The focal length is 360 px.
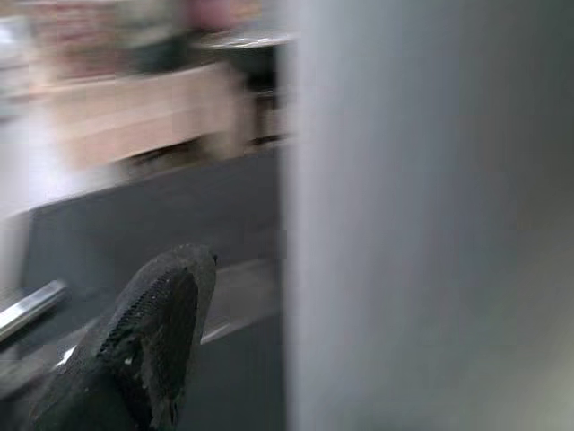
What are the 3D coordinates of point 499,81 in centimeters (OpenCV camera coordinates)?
(3.3, -2.0, 5.6)

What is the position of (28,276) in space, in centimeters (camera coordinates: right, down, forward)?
(-23.4, 5.7, 33.2)

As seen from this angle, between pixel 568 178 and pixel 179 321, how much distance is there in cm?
7.7

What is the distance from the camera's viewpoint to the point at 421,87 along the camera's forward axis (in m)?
0.06

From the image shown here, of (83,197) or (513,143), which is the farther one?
(83,197)

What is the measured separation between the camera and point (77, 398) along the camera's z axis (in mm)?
58

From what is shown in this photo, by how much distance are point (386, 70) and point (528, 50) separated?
0.02 meters

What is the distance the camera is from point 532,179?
0.198ft

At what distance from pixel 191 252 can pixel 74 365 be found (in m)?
0.04

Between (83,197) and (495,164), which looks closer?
(495,164)

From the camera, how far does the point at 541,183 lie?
6.2 centimetres

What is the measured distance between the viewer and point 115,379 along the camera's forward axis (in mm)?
63

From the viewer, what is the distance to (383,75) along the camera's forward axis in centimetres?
6.2

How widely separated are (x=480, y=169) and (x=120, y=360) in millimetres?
70

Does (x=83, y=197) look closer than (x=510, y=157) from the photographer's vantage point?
No

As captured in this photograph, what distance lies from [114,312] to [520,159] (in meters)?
0.07

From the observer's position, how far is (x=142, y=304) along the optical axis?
0.231ft

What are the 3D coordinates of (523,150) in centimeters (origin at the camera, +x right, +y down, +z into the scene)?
(3.8, -1.0, 5.7)

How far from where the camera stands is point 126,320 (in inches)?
2.63

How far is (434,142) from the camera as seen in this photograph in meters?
0.06
